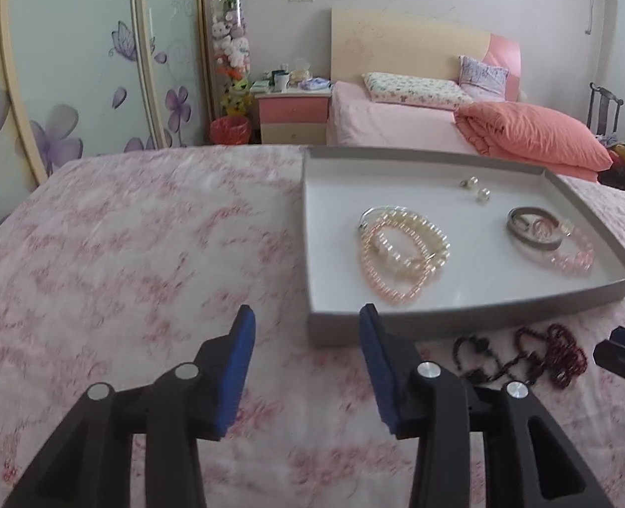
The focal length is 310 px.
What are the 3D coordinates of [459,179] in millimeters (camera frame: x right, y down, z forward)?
(168, -84, 315)

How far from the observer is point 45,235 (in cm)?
24.2

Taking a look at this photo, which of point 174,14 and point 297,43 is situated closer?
point 174,14

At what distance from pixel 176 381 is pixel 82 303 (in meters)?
0.179

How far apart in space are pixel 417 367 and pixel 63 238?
33.2cm

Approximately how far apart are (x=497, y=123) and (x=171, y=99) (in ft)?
5.238

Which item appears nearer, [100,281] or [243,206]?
[100,281]

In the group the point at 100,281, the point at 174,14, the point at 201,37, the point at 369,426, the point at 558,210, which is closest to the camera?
the point at 369,426

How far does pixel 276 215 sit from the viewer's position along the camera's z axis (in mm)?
268

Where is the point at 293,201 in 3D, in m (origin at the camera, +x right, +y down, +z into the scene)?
(-0.017, -0.049, 0.284)

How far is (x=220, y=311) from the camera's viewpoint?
7.48 inches

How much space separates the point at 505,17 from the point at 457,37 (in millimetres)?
529

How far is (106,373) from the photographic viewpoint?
0.482 feet

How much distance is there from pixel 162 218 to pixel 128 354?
0.471ft

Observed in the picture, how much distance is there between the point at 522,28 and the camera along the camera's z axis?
1446 mm

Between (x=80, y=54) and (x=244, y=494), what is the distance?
4.051 ft

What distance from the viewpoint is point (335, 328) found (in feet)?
0.513

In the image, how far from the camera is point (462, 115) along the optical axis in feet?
4.196

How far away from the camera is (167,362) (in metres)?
0.159

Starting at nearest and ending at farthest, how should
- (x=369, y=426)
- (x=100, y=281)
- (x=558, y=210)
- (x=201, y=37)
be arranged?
(x=369, y=426) → (x=100, y=281) → (x=558, y=210) → (x=201, y=37)

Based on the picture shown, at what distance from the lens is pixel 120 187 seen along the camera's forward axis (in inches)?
12.26

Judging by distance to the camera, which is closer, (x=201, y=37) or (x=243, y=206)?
(x=243, y=206)

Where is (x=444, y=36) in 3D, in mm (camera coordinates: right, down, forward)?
(925, -1479, 1570)
